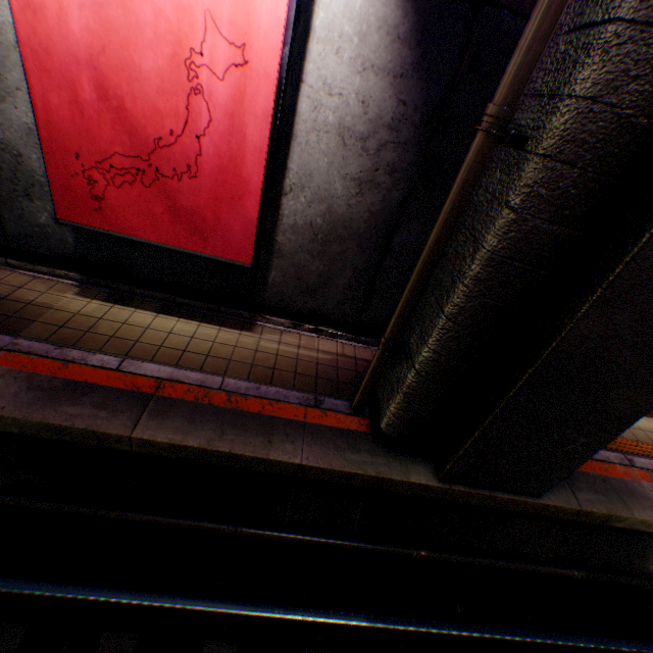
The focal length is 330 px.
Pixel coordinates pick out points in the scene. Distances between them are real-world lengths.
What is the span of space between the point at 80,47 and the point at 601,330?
576 centimetres

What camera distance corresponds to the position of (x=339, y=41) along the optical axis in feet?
12.5

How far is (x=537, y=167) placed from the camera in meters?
2.59

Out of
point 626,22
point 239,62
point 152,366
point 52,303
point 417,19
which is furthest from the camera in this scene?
point 52,303

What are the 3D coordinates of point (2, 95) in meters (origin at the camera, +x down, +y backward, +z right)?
(-2.97, -4.20, -4.17)

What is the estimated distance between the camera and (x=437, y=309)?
367cm

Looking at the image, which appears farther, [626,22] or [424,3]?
[424,3]

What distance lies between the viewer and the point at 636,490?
5.12m

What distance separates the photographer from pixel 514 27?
12.2 ft

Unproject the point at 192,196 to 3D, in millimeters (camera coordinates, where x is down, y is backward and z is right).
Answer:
(-1681, -4219, -1734)

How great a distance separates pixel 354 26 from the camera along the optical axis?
3730 mm

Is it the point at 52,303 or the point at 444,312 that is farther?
the point at 52,303

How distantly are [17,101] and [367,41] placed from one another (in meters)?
4.52

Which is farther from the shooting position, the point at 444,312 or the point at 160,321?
the point at 160,321

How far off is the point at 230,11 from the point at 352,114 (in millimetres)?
1685

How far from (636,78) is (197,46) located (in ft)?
12.4

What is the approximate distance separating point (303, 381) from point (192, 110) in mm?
3767

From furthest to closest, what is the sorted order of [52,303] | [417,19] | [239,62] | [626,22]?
[52,303] → [417,19] → [239,62] → [626,22]

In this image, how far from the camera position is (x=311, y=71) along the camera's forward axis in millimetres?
3988

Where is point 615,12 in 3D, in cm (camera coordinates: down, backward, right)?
(-204, -212, 188)

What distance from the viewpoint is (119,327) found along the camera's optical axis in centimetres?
502

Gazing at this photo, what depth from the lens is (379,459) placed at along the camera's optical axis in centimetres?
435

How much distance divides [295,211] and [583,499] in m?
5.95
